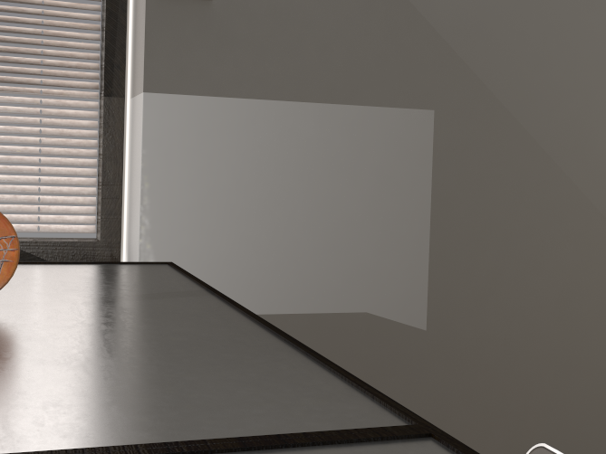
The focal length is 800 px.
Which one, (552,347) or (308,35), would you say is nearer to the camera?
(308,35)

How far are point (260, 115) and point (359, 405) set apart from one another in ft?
6.51

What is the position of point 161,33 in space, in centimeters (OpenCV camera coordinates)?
(-47, -65, 267)

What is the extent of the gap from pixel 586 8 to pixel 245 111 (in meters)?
1.48

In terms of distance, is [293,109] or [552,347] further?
[552,347]

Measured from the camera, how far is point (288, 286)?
2894mm

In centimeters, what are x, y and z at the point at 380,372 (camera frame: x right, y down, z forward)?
(29, 55, 305)

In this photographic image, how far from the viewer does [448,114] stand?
306 cm

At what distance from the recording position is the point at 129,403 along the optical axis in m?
0.89

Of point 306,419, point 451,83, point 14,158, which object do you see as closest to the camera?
point 306,419

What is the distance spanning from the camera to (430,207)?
10.1ft

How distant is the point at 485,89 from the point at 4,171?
1.81 m

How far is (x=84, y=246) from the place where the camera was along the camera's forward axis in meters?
2.90

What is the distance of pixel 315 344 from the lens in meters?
2.95

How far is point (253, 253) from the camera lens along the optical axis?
9.31 ft

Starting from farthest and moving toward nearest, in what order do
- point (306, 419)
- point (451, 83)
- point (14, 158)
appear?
1. point (451, 83)
2. point (14, 158)
3. point (306, 419)

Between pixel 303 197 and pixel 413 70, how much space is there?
25.0 inches

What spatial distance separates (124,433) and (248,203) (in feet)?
6.71

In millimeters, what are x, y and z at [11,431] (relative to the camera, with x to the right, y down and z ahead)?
(-286, 201, 781)

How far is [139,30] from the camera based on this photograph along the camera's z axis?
2.75 m

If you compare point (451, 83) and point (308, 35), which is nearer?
point (308, 35)

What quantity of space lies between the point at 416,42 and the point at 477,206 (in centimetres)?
67

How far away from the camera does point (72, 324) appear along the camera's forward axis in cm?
132
